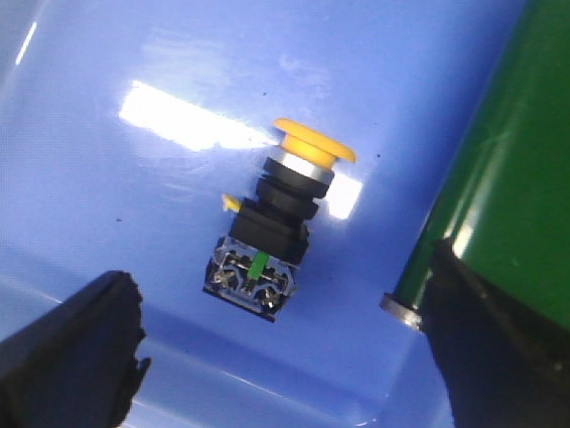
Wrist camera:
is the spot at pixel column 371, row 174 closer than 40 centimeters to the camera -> Yes.
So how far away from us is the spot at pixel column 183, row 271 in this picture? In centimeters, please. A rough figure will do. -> 23 centimeters.
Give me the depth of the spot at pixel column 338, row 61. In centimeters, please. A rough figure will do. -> 22 centimeters.
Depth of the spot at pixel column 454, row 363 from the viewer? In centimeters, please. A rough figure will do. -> 11 centimeters.
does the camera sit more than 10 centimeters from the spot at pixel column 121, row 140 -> Yes.
